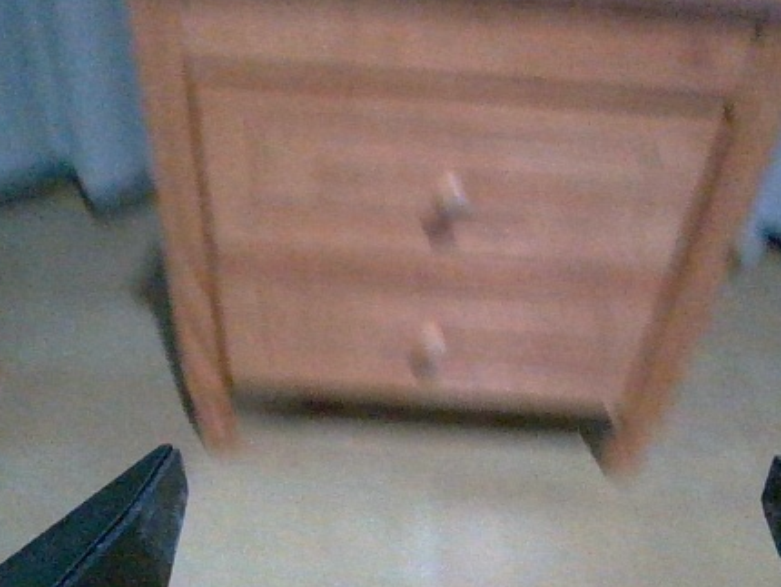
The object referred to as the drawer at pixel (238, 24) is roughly 366 millimetres long.
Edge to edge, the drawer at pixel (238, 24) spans 46 millimetres.
